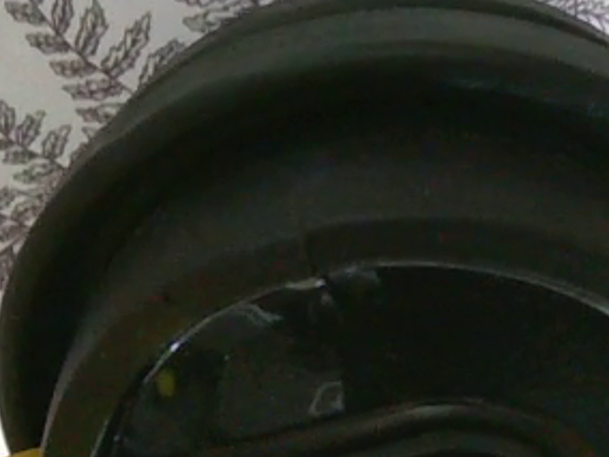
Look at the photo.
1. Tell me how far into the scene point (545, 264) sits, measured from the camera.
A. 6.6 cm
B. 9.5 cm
A.
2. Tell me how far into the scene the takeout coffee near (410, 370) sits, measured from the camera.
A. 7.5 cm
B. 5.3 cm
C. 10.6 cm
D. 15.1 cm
A.
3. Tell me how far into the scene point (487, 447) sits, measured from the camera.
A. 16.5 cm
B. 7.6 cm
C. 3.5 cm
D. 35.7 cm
B.
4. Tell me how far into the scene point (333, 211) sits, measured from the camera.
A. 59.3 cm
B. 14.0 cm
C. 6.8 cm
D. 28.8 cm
C.
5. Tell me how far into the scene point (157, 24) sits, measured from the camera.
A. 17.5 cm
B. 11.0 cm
B.
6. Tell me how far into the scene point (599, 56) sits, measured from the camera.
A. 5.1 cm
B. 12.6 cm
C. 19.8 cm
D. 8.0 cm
D.
